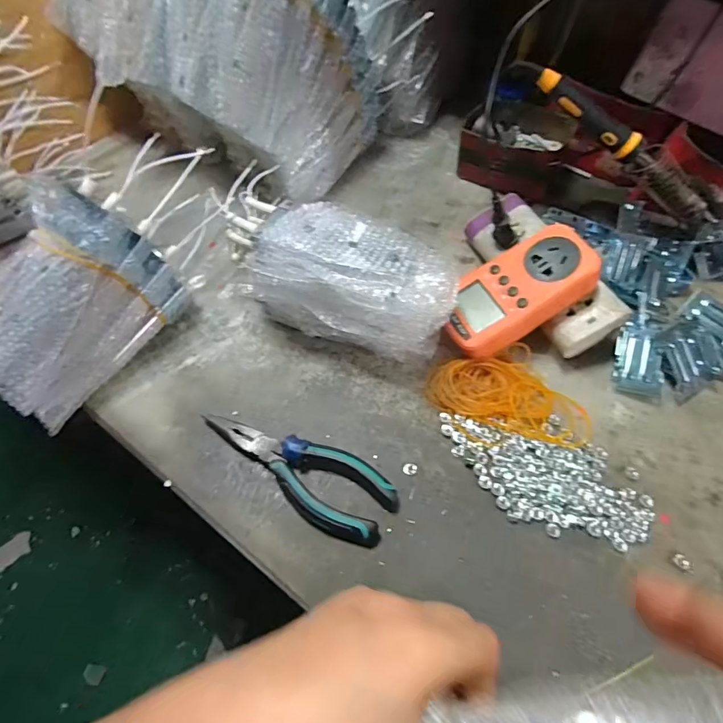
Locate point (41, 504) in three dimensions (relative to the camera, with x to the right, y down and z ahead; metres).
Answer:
(-0.790, 0.352, 1.088)

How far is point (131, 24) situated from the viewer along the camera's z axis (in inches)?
16.25

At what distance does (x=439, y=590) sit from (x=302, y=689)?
153mm

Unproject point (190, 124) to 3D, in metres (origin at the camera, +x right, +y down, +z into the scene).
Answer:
(-0.197, -0.274, 0.510)

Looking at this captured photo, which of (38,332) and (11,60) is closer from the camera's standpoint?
(38,332)

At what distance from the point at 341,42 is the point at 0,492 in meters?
1.266

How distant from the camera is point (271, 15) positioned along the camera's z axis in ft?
1.151

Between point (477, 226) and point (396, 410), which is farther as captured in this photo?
point (477, 226)

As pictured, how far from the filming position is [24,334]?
0.314m

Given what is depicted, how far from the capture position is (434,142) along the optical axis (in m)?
0.562

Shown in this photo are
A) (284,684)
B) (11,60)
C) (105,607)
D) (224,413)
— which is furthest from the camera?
(105,607)

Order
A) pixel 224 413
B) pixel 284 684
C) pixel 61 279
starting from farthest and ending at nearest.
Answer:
pixel 224 413
pixel 61 279
pixel 284 684

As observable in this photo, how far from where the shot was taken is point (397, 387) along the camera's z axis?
37.7cm

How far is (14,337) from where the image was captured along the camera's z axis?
0.315 meters

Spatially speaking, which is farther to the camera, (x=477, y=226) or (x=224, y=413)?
(x=477, y=226)

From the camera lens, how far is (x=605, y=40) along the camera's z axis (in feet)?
1.549

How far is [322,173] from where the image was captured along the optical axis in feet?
1.573

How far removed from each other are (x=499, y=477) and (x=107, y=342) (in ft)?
1.066

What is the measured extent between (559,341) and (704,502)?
0.157 meters

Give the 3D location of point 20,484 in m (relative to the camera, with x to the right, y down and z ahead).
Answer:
(-0.859, 0.310, 1.111)

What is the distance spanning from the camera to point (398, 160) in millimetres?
542

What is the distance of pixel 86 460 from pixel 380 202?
1.078m

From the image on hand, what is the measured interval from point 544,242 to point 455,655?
1.016 ft
